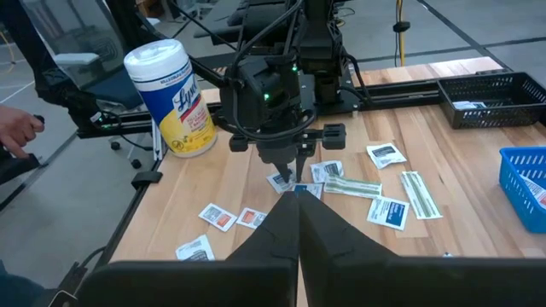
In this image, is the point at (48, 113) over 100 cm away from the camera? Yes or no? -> Yes.
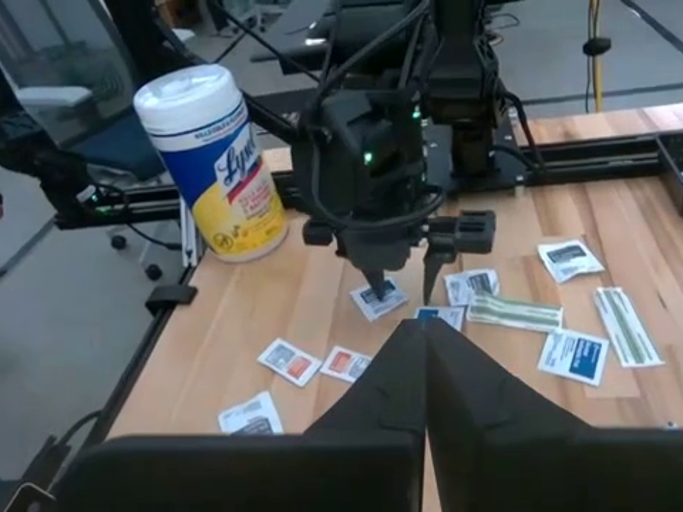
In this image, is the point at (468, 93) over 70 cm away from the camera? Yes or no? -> No.
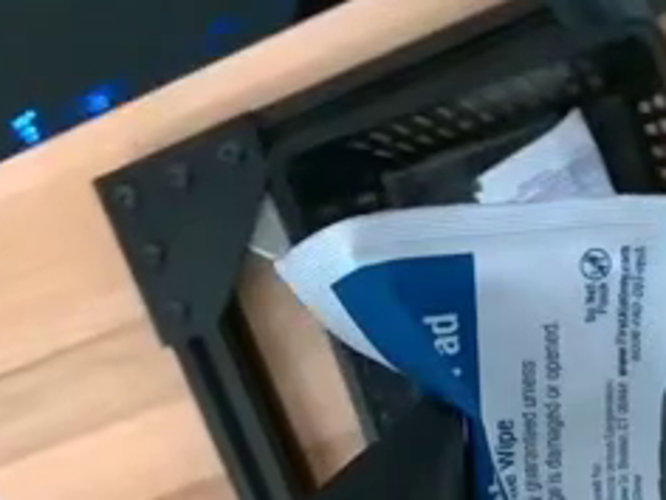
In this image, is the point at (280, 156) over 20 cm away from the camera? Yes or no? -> Yes.
